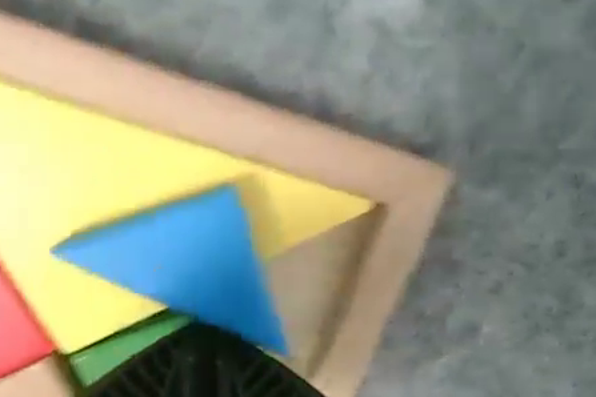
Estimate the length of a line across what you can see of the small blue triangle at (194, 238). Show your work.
Real span ≈ 2.6 cm
Edges: (167, 306), (216, 187)
Span in the image = sqrt((216 - 167)^2 + (306 - 187)^2) = 129 px
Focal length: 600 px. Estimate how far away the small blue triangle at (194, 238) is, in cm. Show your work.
Distance from the camera = focal length * real span / span in the image = 600 * 2.6 / 129 = 12.1 cm
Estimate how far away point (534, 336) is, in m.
0.136
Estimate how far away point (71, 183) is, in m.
0.114
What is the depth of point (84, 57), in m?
0.107
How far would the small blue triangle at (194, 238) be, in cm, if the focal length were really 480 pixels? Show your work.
Distance from the camera = focal length * real span / span in the image = 480 * 2.6 / 129 = 9.7 cm
